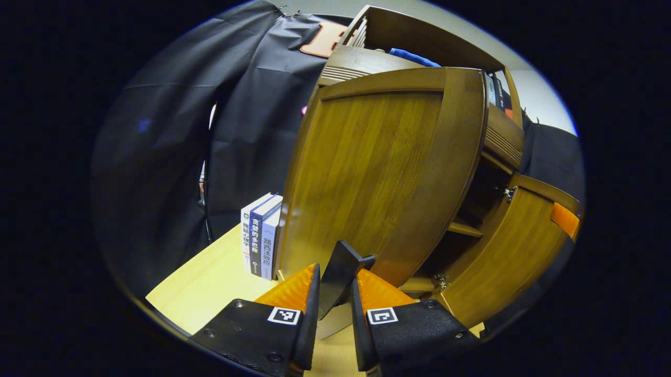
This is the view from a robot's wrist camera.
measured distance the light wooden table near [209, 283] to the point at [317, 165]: 48.0 cm
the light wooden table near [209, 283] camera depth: 30.6 cm
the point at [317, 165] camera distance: 24.6 cm
